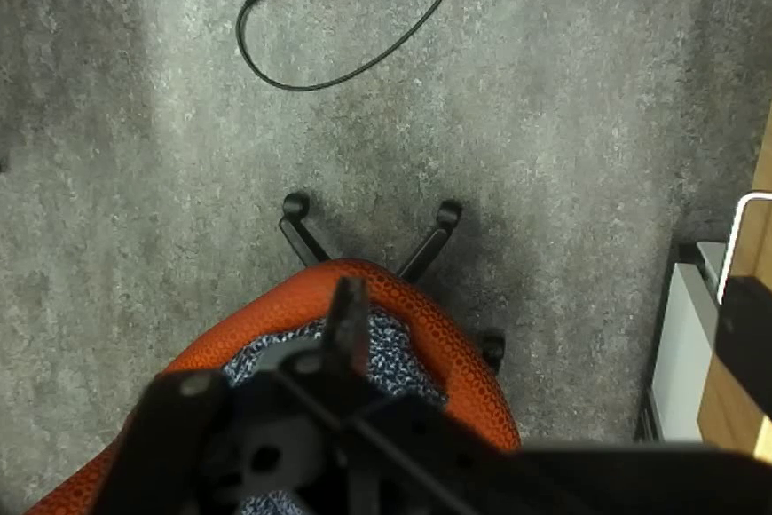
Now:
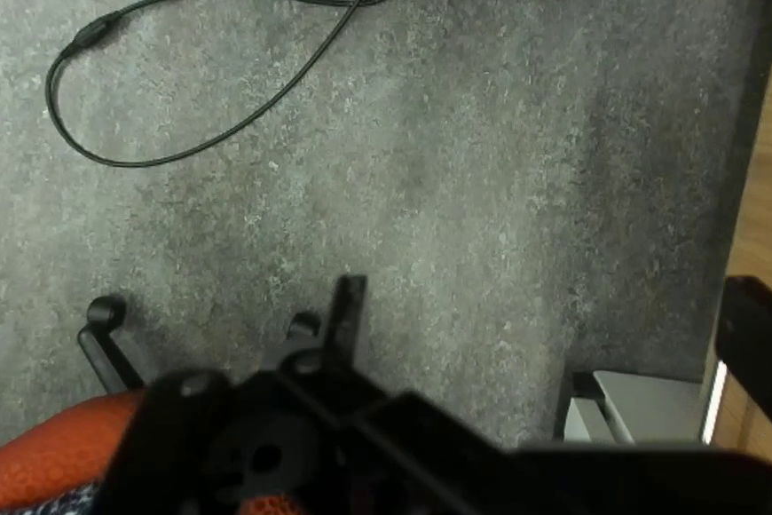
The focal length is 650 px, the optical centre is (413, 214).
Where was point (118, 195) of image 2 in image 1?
[297, 113]
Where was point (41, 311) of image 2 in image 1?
[247, 206]
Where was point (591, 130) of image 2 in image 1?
[696, 32]
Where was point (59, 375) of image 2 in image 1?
[264, 253]
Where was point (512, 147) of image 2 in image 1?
[623, 53]
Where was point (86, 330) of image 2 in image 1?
[285, 219]
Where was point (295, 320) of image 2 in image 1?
[442, 206]
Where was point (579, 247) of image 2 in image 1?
[685, 137]
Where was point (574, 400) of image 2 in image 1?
[677, 264]
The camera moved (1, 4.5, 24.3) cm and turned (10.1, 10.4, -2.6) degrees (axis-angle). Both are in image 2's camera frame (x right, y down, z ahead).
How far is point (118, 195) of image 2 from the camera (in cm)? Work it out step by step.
Match in image 1: (297, 113)
Lens distortion: small
Without the rotation = (297, 113) rotated by (-10.1, -10.4, 2.6) degrees = (174, 218)
Parallax in x = 174 − 118 = 56 px
Pixels from centre = 174 − 413 = -239 px
Depth = (focal length × move right − pixels from centre × move ahead) ÷ parallax = (650 × 1 − (-239) × 24.3) ÷ 56 = (650 − (-5807.7)) ÷ 56 = 6457.7 ÷ 56 = 115.3 cm
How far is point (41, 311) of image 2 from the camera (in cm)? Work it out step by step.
Match in image 1: (247, 206)
Lens distortion: small
Without the rotation = (247, 206) rotated by (-10.1, -10.4, 2.6) degrees = (108, 314)
Parallax in x = 108 − 41 = 67 px
Pixels from centre = 108 − 413 = -305 px
Depth = (focal length × move right − pixels from centre × move ahead) ÷ parallax = (650 × 1 − (-305) × 24.3) ÷ 67 = (650 − (-7411.5)) ÷ 67 = 8061.5 ÷ 67 = 120.3 cm
